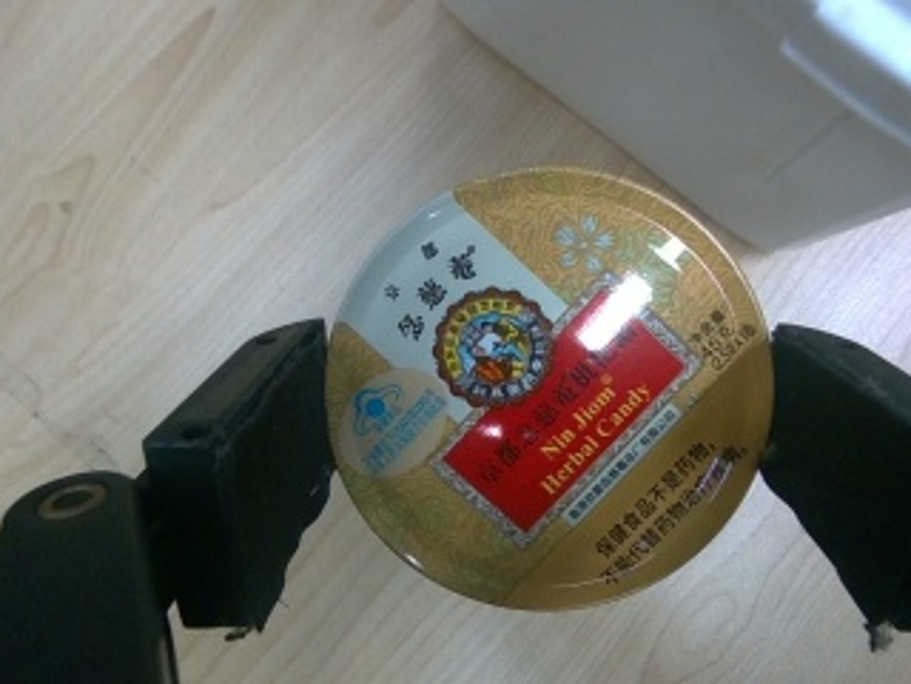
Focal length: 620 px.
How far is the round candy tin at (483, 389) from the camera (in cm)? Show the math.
Real span ≈ 6.5 cm
Edges: (328, 389), (770, 389)
Apparent span = 770 − 328 = 442 px
Depth = focal length × real span / apparent span = 620 × 6.5 / 442 = 9.1 cm
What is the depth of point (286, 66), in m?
0.23
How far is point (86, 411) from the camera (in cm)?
22.9
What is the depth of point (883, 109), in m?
0.09
